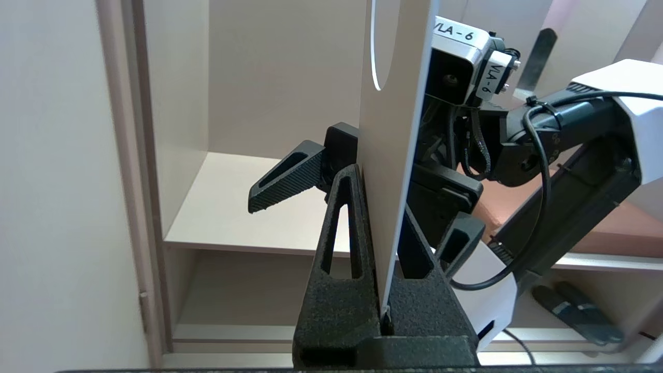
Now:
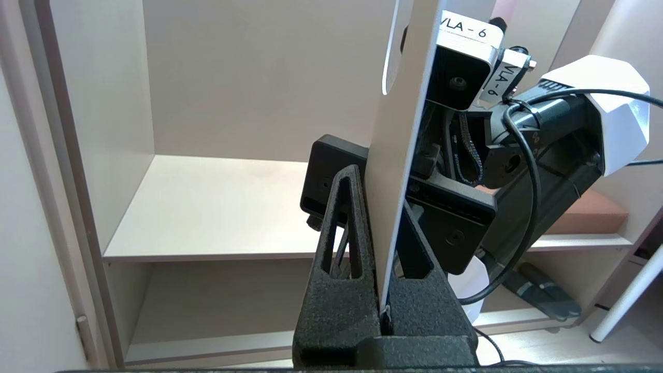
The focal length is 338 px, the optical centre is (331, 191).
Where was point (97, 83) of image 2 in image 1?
[170, 89]
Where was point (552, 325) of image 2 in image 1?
[590, 349]
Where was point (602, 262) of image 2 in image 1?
[648, 287]
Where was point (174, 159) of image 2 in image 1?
[225, 159]
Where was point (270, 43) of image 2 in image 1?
[318, 56]
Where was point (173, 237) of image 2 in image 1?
[222, 228]
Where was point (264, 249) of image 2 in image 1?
[302, 245]
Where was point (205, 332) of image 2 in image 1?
[243, 319]
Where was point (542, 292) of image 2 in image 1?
[581, 314]
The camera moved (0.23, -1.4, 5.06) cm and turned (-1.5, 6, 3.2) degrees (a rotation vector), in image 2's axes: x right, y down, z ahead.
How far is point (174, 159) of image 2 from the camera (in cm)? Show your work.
Match in image 1: (225, 159)
Lens distortion: small
Without the rotation = (225, 159) rotated by (1.5, -6, -3.2) degrees = (182, 156)
Disparity in x = 182 − 174 = 8 px, too small to triangulate
Depth ≈ 91.3 cm
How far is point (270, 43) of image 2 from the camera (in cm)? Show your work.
Match in image 1: (318, 56)
Lens distortion: small
Without the rotation = (318, 56) rotated by (1.5, -6, -3.2) degrees = (274, 46)
Disparity in x = 274 − 270 = 4 px, too small to triangulate
Depth ≈ 85.1 cm
